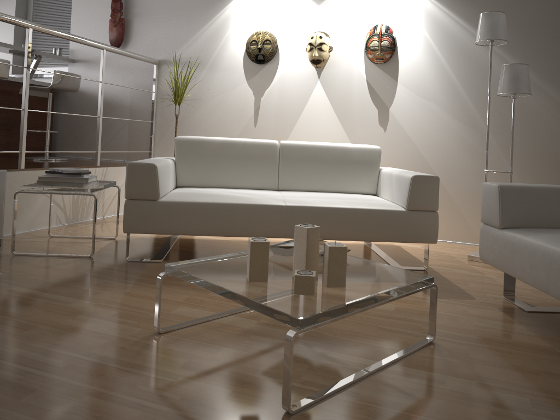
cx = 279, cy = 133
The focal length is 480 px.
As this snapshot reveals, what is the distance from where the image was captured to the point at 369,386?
4.74 feet

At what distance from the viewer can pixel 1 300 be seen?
2.02 metres

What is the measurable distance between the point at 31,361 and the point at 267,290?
2.52 feet

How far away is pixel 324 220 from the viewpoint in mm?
2681

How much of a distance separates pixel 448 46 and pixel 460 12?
0.29 metres

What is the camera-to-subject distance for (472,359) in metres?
1.67

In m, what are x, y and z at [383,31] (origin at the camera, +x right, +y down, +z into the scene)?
(0.86, -0.85, 3.99)

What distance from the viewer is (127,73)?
196 inches

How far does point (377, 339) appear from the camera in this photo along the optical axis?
1.80 metres

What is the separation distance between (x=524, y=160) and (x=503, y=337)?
2082 mm

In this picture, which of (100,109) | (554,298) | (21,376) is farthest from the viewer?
(100,109)

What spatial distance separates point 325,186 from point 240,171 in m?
0.59

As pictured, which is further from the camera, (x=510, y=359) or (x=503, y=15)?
(x=503, y=15)

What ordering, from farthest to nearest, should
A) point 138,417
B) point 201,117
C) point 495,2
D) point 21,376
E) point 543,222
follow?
point 201,117
point 495,2
point 543,222
point 21,376
point 138,417

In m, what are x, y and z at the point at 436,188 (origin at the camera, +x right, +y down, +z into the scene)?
(0.89, 0.32, 2.73)

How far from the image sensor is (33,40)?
5.64 m

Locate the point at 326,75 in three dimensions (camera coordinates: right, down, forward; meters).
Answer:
(0.41, -0.51, 4.20)

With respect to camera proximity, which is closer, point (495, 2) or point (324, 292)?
point (324, 292)

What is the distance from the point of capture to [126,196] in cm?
261

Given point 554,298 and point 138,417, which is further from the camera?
point 554,298

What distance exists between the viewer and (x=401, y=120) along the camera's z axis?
396cm

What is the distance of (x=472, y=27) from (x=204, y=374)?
3306mm

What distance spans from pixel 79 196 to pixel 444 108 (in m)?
3.03
